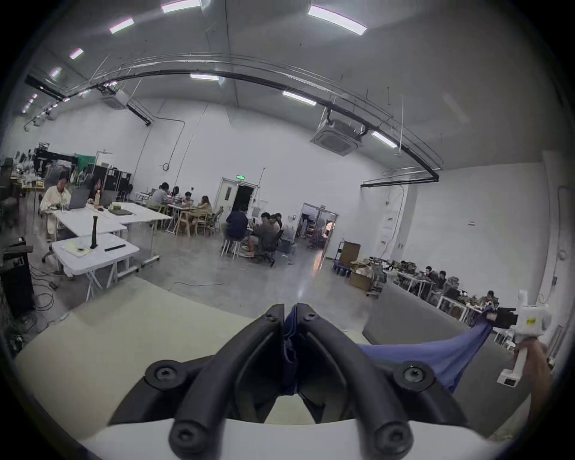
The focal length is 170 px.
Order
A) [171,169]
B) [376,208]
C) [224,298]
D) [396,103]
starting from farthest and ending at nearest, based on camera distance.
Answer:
[376,208], [171,169], [396,103], [224,298]

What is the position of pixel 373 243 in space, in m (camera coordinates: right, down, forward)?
(4.350, 0.639, 7.985)

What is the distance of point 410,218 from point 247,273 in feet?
24.514

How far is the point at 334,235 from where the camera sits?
7576mm

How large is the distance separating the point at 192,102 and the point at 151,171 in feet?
11.801

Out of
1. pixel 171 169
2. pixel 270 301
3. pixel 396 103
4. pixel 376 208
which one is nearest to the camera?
pixel 270 301

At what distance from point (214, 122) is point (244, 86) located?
2172 millimetres

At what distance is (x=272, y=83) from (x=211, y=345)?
3.935m

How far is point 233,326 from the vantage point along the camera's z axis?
0.975 meters

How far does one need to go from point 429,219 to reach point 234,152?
28.562ft

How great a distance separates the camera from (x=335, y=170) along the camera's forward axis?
7183 millimetres

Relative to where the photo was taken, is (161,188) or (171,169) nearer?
(161,188)

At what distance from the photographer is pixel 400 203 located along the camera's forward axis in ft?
22.281

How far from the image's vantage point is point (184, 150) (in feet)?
19.115

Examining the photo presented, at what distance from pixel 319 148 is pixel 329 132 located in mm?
3966

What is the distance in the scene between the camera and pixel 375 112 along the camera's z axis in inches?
155.59

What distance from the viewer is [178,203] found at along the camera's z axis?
4.229 m

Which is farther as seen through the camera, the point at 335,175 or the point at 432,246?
the point at 335,175

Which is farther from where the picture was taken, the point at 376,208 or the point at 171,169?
the point at 376,208

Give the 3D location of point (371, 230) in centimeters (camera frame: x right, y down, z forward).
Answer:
(418.2, 1.3, 788.4)

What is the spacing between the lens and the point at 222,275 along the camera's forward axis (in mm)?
2747

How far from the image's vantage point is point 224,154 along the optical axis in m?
6.235

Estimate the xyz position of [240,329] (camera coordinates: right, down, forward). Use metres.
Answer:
(-0.310, 0.650, 0.975)
